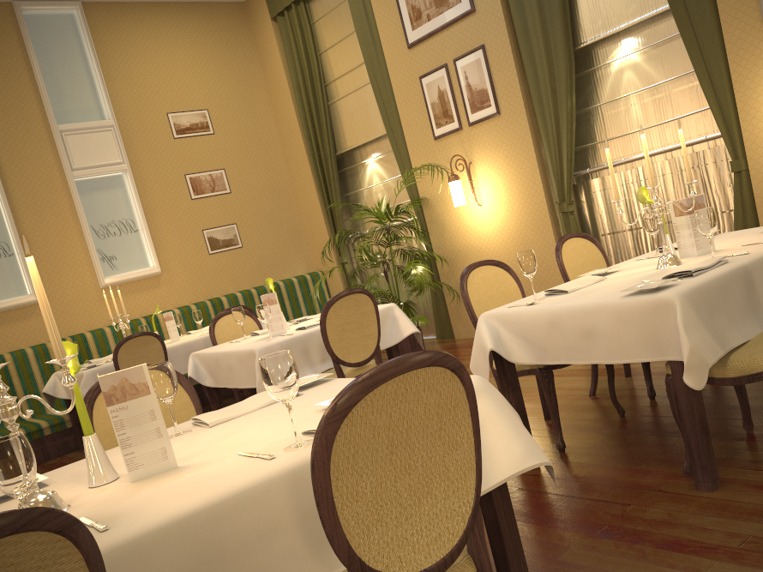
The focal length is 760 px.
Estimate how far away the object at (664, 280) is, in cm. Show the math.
Opposite edges: (642, 281), (680, 280)
Real size ≈ 15.2 cm
Apparent size = √((680 − 642)² + (281 − 280)²) = 38 px
Depth = focal length × real size / apparent size = 760 × 15.2 / 38 = 304.0 cm
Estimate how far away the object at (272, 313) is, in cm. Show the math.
Opposite edges: (269, 293), (280, 335)
Real size ≈ 29.0 cm
Apparent size = √((280 − 269)² + (335 − 293)²) = 43 px
Depth = focal length × real size / apparent size = 760 × 29.0 / 43 = 512.6 cm
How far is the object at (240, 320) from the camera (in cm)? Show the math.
Opposite edges: (236, 306), (244, 338)
Real size ≈ 23.3 cm
Apparent size = √((244 − 236)² + (338 − 306)²) = 33 px
Depth = focal length × real size / apparent size = 760 × 23.3 / 33 = 536.6 cm
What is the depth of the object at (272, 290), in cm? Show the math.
Opposite edges: (268, 277), (285, 329)
Real size ≈ 37.7 cm
Apparent size = √((285 − 268)² + (329 − 277)²) = 55 px
Depth = focal length × real size / apparent size = 760 × 37.7 / 55 = 520.9 cm
